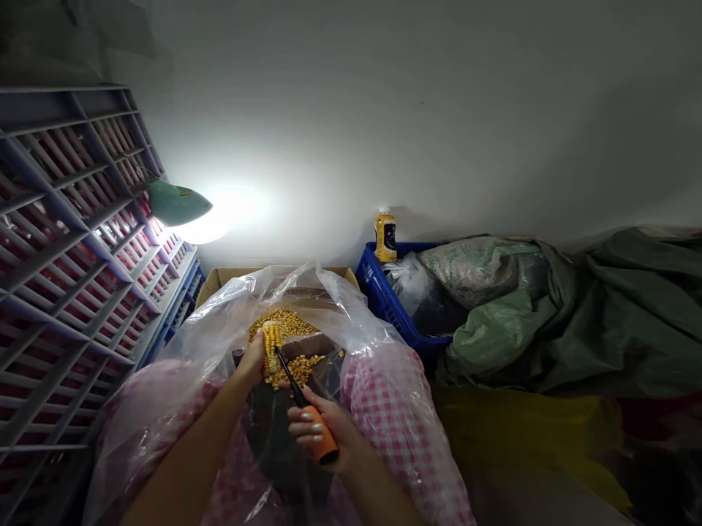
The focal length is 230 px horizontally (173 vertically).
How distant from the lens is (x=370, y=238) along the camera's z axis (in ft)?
2.62

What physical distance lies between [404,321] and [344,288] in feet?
0.59

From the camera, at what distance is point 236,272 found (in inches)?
28.92

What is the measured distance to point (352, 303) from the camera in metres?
0.46

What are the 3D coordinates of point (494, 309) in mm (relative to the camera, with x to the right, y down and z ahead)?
(300, 131, 507)

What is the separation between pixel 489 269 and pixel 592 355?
259 mm

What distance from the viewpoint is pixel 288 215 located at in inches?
27.95

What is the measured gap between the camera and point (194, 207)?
15.31 inches

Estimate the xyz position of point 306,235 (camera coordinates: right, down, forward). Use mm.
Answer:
(-151, -122, 767)

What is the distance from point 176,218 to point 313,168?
43.7 centimetres

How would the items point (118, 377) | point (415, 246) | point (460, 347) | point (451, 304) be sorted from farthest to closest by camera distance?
point (415, 246), point (451, 304), point (460, 347), point (118, 377)

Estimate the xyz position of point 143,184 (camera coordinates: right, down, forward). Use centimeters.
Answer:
(-34.7, -17.4, 35.8)

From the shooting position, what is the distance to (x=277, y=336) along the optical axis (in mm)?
440

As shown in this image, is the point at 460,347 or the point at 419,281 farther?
the point at 419,281

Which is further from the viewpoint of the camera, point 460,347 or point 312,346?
point 312,346

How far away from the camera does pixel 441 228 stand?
844mm

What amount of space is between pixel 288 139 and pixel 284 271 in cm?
48.8

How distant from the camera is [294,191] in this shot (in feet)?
2.22

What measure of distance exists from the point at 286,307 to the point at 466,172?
0.82 metres

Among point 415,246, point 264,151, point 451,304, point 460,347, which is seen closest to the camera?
point 460,347

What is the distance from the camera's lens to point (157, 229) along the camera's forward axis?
16.65 inches

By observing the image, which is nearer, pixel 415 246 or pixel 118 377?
pixel 118 377

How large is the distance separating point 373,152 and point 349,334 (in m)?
0.66
